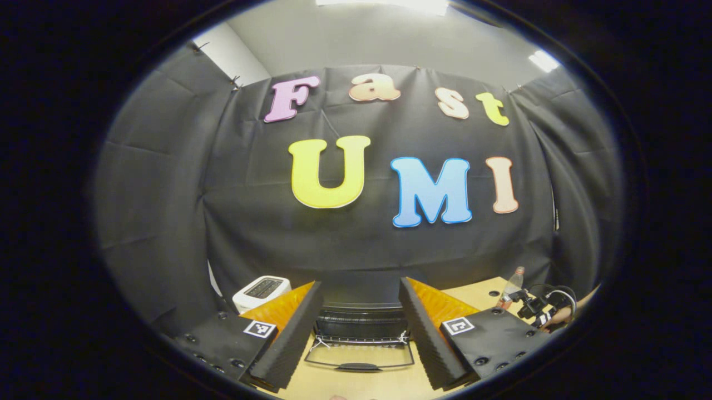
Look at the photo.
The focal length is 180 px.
how far the worktop near (473, 293) from the spot near (360, 328)
I need it in mm. No need to be exact. Reply in plain English.
Straight-line distance, the worktop near (473, 293) to the spot near (360, 328): 534 millimetres.
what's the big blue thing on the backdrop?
It's a cutout of the letter M.
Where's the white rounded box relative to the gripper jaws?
next to the left jaw
The point at (361, 160) is how far from the point at (222, 214) in mm? No need to be exact. Use a full sentence.
Taking depth into account, the point at (222, 214) and the point at (361, 160) are 726 millimetres apart.
For the spot near (360, 328) and the worktop near (473, 293), which is farther from the camera? Use a full sentence.
Measured from the camera, the farther of the spot near (360, 328) and the worktop near (473, 293) is the worktop.
Give me the depth of the point at (361, 160). I need it in mm. No need to be exact. Use a full sentence.
The camera's distance to the point at (361, 160) comes out to 690 millimetres.
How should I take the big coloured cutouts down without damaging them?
Peel each one off slowly from its edges so it doesn't bend or tear.
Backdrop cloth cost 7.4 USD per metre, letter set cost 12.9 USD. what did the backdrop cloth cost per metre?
The backdrop cloth cost 7.4 USD per metre.
